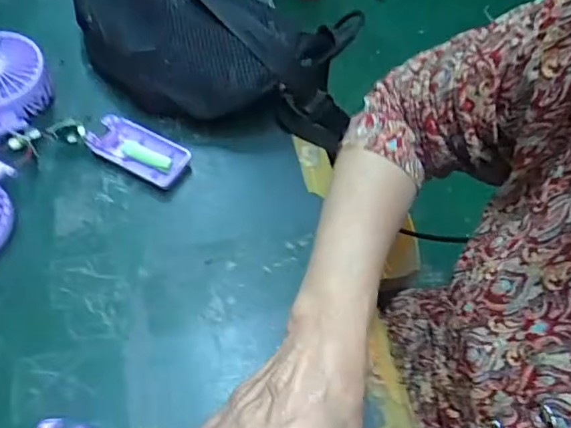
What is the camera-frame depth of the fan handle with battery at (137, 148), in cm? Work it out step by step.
Opposite edges: (87, 130), (180, 179)
True size across the view ≈ 9.8 cm
Size in the image = √((180 − 87)² + (179 − 130)²) = 105 px
Focal length ≈ 500 px
Depth = focal length × true size ÷ size in the image = 500 × 9.8 ÷ 105 = 46.7 cm
